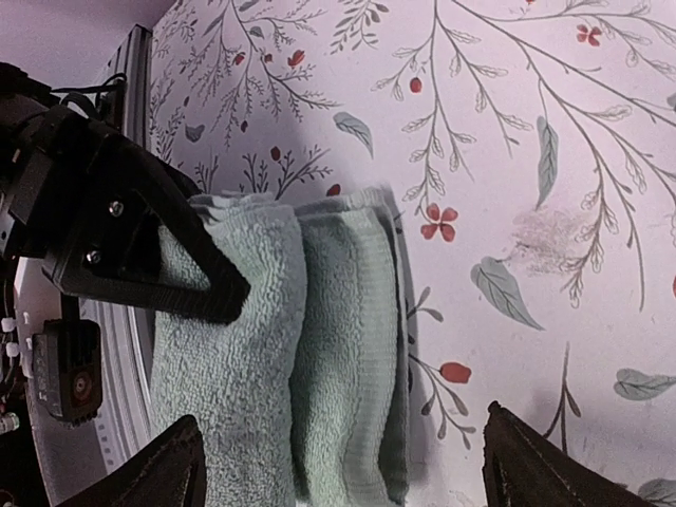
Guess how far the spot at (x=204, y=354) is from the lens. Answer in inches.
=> Approximately 4.6 in.
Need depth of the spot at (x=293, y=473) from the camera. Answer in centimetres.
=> Approximately 12.0 cm.
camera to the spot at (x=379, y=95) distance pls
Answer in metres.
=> Approximately 0.150 m.
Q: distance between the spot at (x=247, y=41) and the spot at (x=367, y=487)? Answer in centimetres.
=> Approximately 26.1 cm.
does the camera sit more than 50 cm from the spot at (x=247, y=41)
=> No.
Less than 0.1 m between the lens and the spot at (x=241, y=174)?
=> No.
